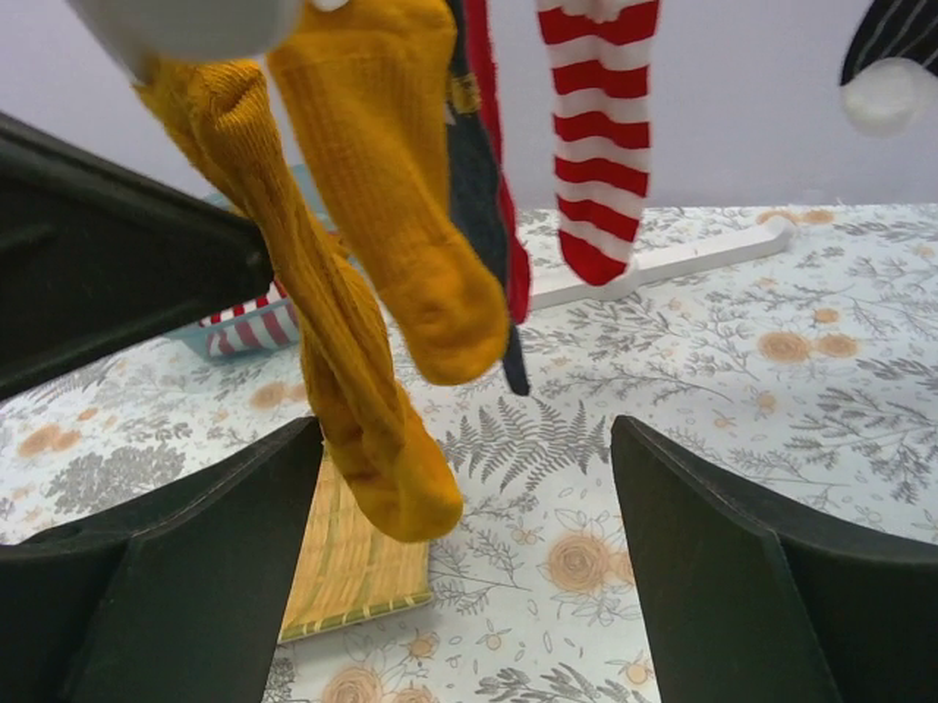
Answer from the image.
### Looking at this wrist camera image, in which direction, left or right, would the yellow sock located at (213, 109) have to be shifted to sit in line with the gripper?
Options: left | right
right

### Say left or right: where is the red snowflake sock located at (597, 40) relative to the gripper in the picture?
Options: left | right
right

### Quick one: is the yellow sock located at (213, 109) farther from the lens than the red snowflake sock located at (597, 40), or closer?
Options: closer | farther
closer

